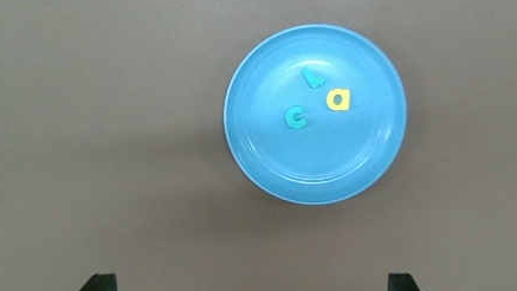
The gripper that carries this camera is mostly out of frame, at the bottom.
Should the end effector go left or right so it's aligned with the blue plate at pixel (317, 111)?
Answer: Right.
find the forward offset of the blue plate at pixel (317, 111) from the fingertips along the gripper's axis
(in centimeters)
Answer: 35 centimeters.
